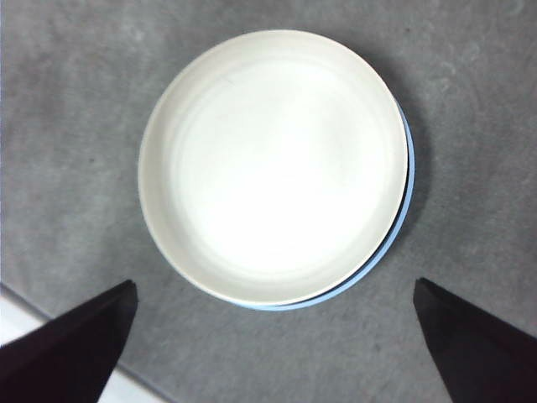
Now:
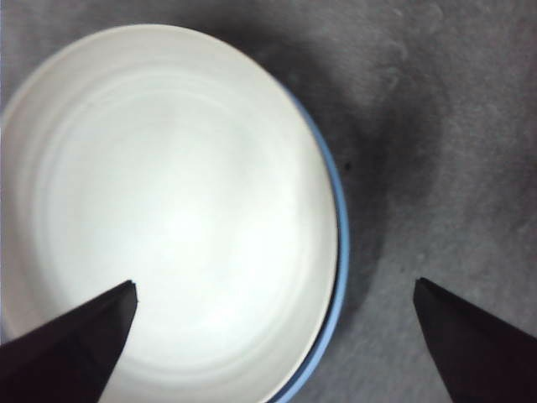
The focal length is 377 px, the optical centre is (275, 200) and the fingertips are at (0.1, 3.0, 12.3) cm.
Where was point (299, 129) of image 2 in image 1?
[394, 115]
